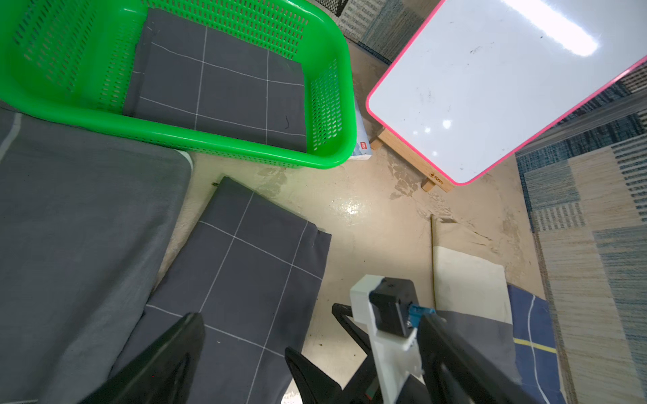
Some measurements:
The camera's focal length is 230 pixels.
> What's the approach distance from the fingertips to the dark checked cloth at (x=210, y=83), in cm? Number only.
29.6
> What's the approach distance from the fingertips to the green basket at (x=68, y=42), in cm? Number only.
23.9
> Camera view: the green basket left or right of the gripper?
left
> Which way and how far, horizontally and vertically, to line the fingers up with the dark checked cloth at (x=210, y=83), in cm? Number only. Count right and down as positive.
(-15.0, -7.8)
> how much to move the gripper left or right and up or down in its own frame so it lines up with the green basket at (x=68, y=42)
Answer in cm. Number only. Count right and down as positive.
(-27.9, -11.9)
